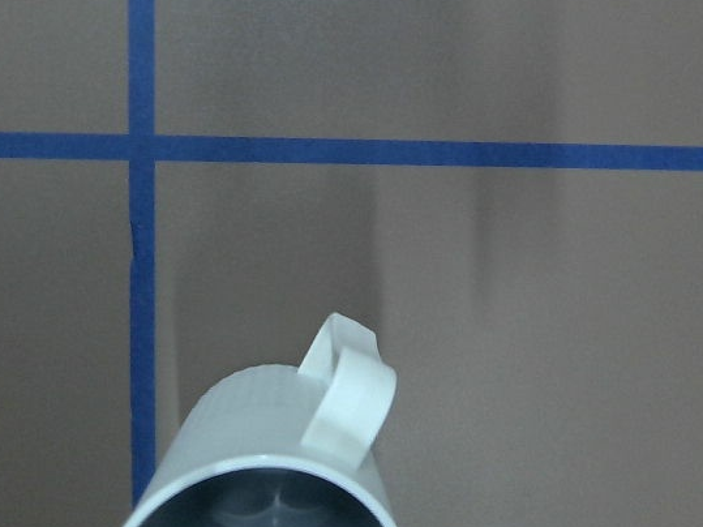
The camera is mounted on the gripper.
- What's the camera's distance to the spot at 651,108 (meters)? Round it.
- 0.25 m
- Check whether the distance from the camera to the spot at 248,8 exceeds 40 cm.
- no
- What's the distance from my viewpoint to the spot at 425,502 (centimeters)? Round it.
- 26 cm
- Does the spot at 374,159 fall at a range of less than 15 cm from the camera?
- no
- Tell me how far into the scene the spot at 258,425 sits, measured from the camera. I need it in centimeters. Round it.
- 18 cm
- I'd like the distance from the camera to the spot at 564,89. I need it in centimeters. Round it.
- 24 cm
